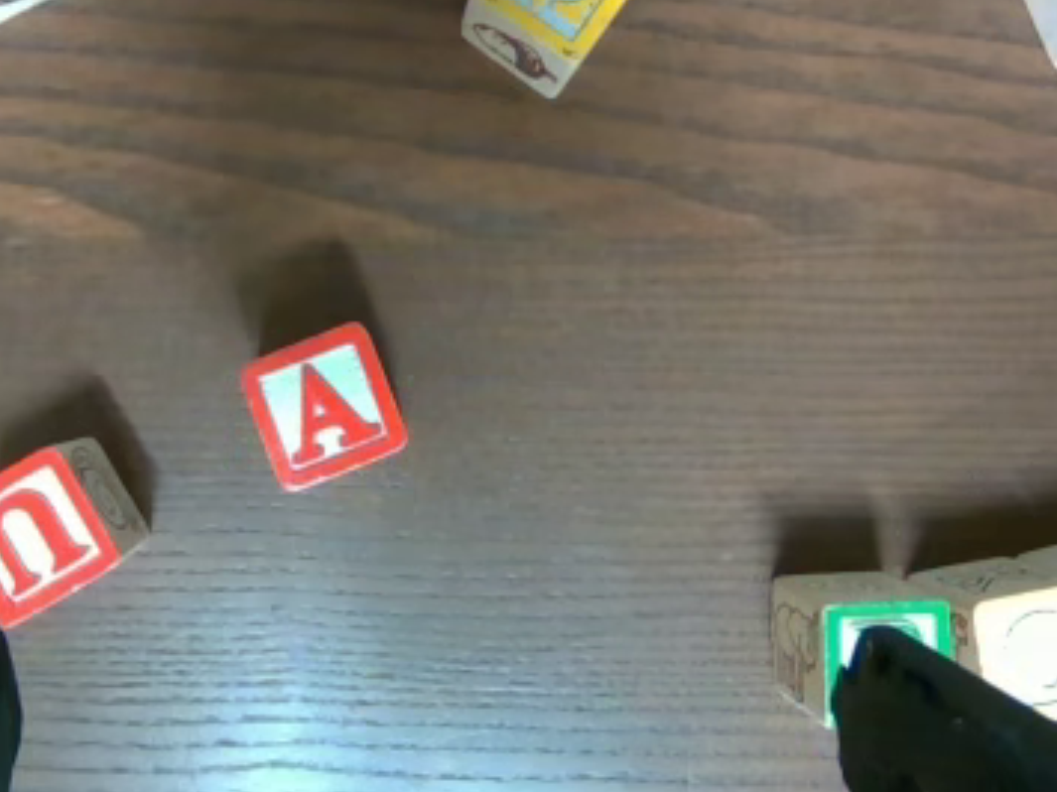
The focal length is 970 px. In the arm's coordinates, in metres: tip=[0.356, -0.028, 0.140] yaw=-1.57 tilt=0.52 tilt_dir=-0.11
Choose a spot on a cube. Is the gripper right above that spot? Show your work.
Cube: at (329, 403)
Spot straight below the gripper: (378, 509)
Error right in the image: about -0.011 m
Error up in the image: about 0.026 m
Image right, in the arm's axes = (cos(yaw), sin(yaw)) = (cos(-1.57), sin(-1.57)) = (0.001, -1.000)
Image up, in the arm's axes = (-sin(yaw), cos(yaw)) = (1.000, 0.001)
Move = error right * image right + error up * image up = -0.011 * (0.001, -1.000) + 0.026 * (1.000, 0.001) = (0.026, 0.011) m
Goal = tip + move = (0.356, -0.028) + (0.026, 0.011) = (0.382, -0.017) m
Distance to move = sqrt(0.026^2 + 0.011^2) = 0.028 m
Lined up (within 0.02 m)? 0.028 >= 0.02, so no
